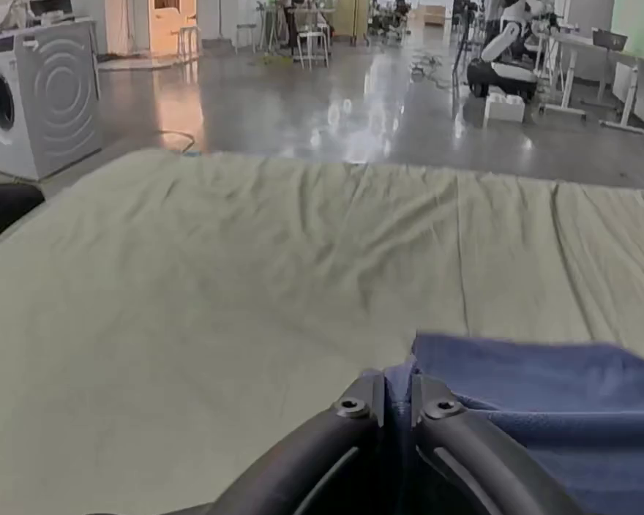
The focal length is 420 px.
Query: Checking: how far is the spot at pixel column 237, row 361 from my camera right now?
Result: approximately 48.1 centimeters
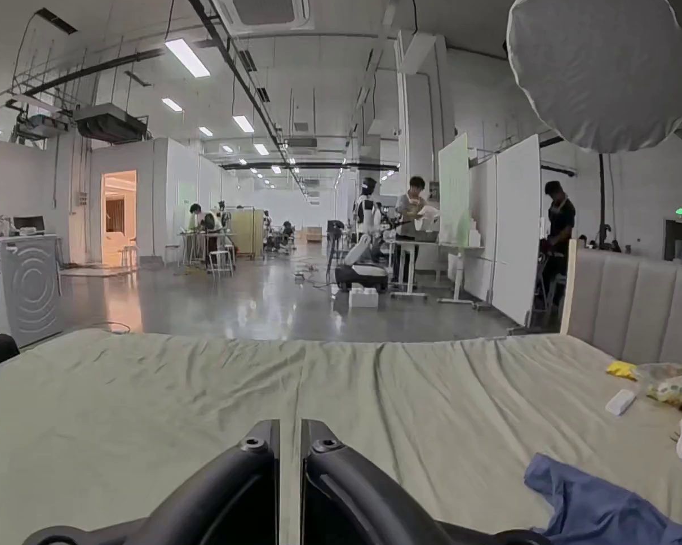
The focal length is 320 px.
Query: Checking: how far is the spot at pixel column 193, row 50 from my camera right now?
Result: approximately 342.3 centimeters
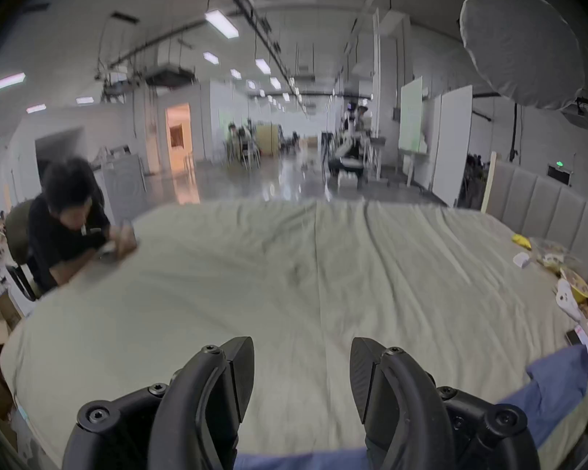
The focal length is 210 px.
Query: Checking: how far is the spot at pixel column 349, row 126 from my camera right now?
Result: approximately 358.5 centimeters
